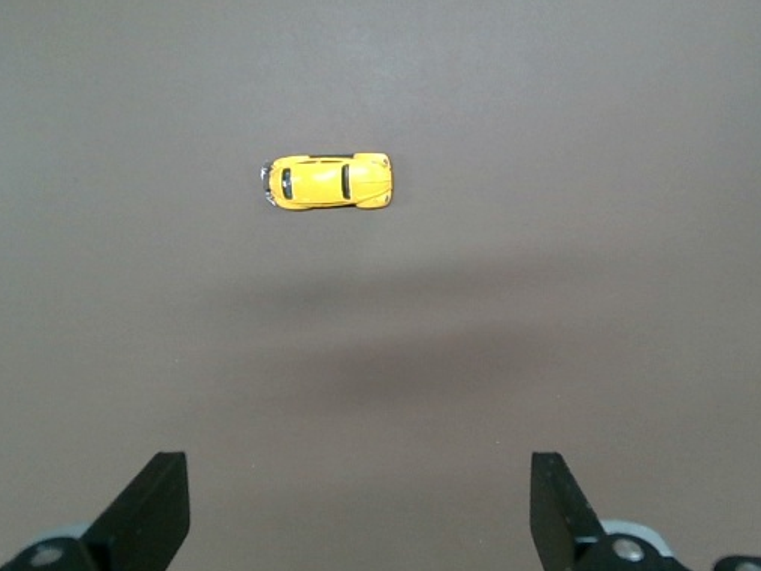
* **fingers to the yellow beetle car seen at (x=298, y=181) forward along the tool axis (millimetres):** 333
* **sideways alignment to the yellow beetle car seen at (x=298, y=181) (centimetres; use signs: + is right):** -7
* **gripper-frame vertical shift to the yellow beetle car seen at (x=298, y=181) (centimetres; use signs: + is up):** 9
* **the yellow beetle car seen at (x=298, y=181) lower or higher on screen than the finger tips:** higher
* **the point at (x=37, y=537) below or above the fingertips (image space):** below
